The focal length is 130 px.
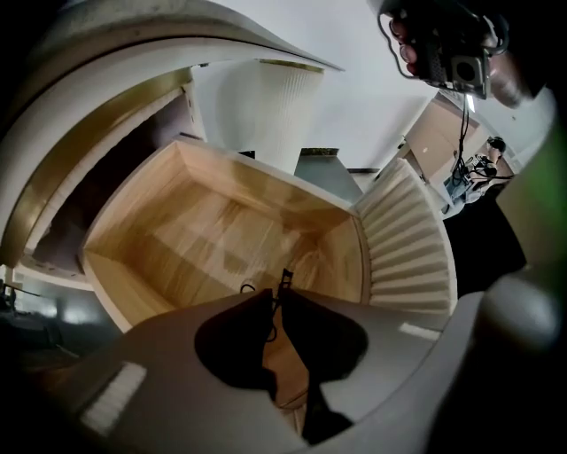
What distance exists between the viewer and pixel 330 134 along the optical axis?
3.504 ft

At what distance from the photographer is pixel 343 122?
965 mm

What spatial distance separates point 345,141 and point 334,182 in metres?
0.509

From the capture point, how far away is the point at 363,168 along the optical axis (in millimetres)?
1526

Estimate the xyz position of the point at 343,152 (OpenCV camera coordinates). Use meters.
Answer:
(0.687, -0.783, 1.280)

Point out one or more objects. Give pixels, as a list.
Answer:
- drawer (221, 230)

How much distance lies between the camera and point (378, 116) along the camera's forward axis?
900mm

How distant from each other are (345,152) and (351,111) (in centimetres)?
47.5

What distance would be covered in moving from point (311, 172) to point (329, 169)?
204mm

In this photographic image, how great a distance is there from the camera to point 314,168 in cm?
112.9

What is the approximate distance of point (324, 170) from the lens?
45.02 inches

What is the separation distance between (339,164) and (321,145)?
0.873 ft

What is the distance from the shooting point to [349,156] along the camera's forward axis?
132.9cm

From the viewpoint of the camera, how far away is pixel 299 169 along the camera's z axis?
3.597 ft

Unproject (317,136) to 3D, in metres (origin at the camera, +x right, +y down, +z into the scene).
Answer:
(0.344, -0.811, 1.085)
